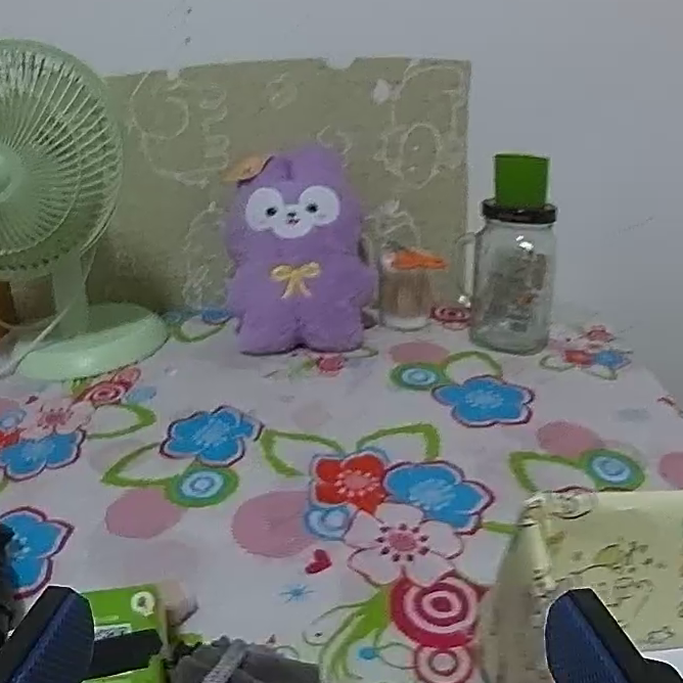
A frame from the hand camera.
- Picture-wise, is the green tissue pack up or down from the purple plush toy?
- down
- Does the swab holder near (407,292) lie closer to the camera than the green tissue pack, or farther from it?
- farther
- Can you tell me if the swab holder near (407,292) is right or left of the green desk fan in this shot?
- right
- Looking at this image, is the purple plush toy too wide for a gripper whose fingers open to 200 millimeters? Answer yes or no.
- no
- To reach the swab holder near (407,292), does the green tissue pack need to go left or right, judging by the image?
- right
